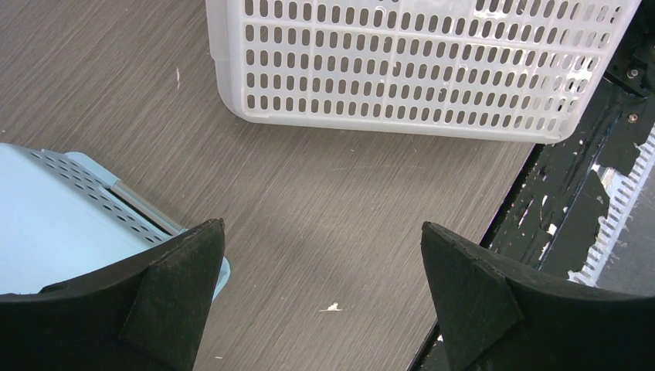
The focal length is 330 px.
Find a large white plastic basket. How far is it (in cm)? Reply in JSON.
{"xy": [470, 69], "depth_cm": 24.3}
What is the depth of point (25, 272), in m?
0.24
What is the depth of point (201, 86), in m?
0.36
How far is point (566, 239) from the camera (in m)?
0.38
